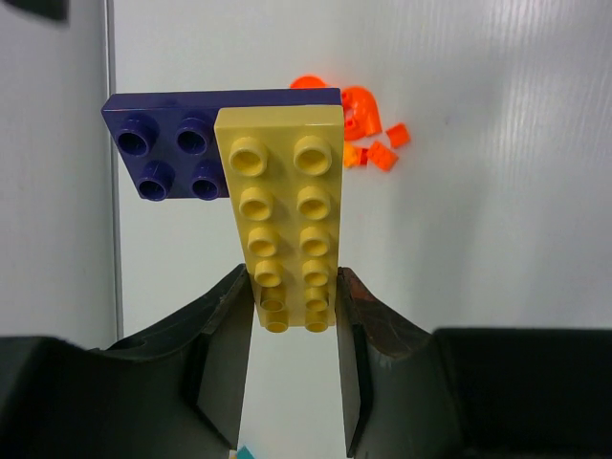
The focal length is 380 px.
What's the camera depth reading for the point at (297, 227)?
A. 2in
B. 3in
C. 4in
Answer: C. 4in
What is the depth value of the point at (392, 136)?
A. 7in
B. 4in
C. 23in
D. 12in
Answer: D. 12in
which one closer to camera, the point at (416, 212) or the point at (63, 97)?
A. the point at (416, 212)
B. the point at (63, 97)
Answer: A. the point at (416, 212)
Which is nearer in depth, the point at (277, 164) or the point at (80, 215)?
A. the point at (277, 164)
B. the point at (80, 215)
Answer: A. the point at (277, 164)
Compute the norm of the vector from the point at (63, 97) to the point at (277, 164).
A. 204in
B. 97in
C. 46in
D. 22in
Answer: D. 22in
Taking depth into account, what's the distance between the point at (297, 227) and the point at (416, 212)?
A. 19in
B. 28in
C. 13in
D. 9in
Answer: D. 9in
